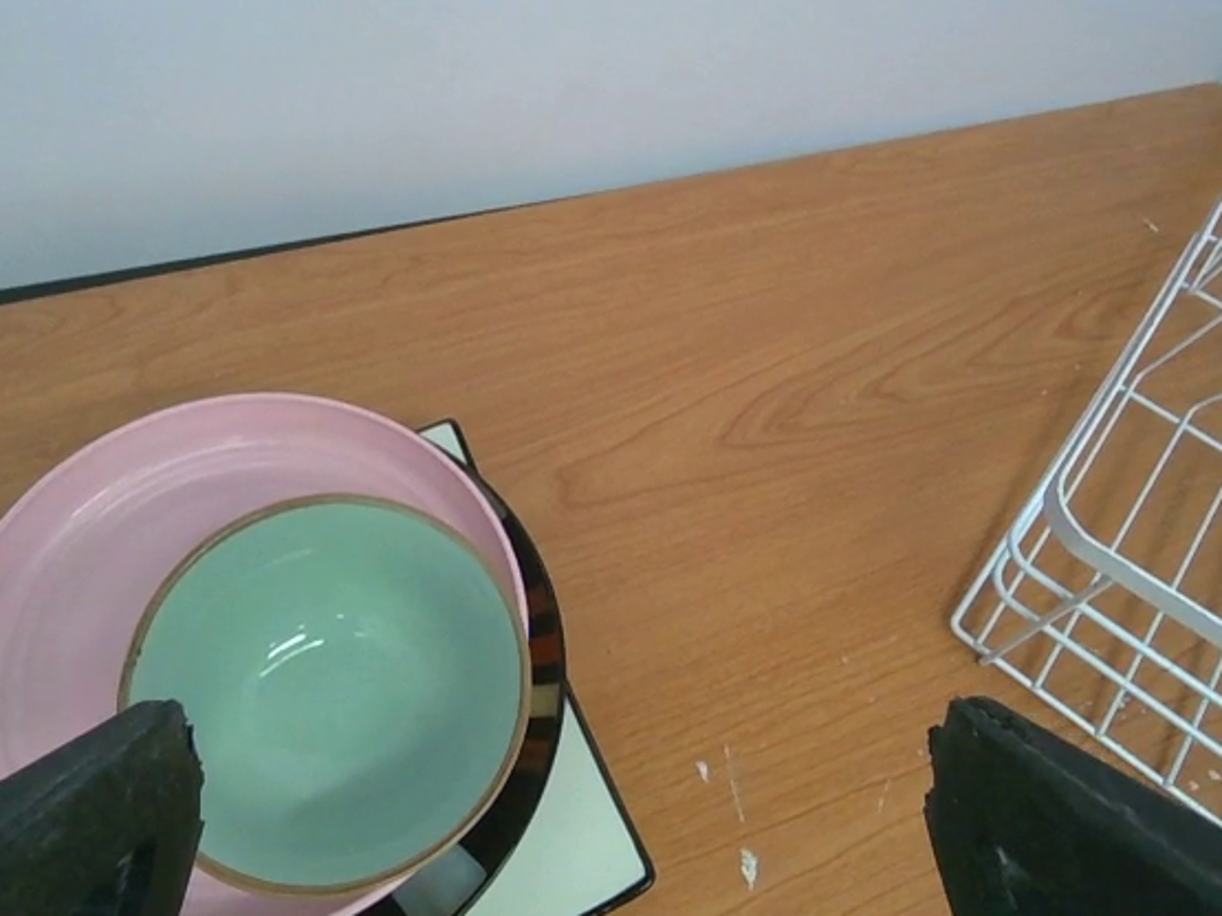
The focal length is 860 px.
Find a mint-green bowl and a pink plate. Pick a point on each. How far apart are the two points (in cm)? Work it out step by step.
Mint-green bowl: at (337, 644), depth ≈ 29.3 cm
Pink plate: at (42, 613), depth ≈ 30.8 cm
Gap in the image plane ≈ 11.1 cm
Depth gap = 30.8 - 29.3 = 1.5 cm
Straight-line distance = sqrt(gap in the image plane^2 + depth gap^2) = sqrt(11.1^2 + 1.5^2) = 11.2 cm
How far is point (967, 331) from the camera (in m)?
0.512
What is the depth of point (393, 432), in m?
0.352
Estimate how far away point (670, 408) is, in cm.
45.5
